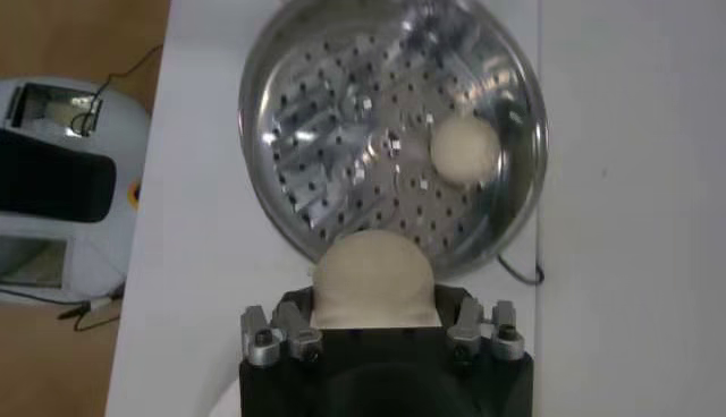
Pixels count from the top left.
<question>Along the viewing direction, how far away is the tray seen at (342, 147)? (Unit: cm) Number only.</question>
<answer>40.3</answer>
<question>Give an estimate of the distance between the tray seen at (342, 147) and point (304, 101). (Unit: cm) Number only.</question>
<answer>6.4</answer>
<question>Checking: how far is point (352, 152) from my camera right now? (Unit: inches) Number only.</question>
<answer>15.9</answer>
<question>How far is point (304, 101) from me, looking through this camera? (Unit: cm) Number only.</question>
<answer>40.0</answer>
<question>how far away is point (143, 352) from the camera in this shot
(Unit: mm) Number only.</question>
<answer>471</answer>
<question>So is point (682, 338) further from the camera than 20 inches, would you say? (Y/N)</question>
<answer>Y</answer>
